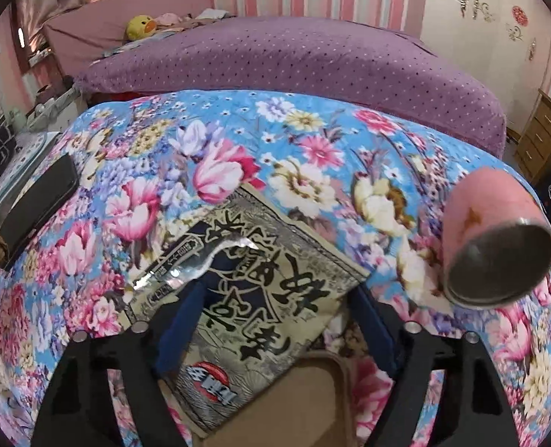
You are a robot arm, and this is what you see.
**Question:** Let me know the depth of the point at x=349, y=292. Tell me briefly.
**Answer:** Depth: 104 millimeters.

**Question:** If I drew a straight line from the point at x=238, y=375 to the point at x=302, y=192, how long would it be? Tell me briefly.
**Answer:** Just about 112 millimeters.

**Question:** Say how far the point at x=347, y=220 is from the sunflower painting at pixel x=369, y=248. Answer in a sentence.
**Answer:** I can't see the sunflower painting here.

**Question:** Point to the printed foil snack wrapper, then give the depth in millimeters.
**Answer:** x=259, y=302, 97 millimeters

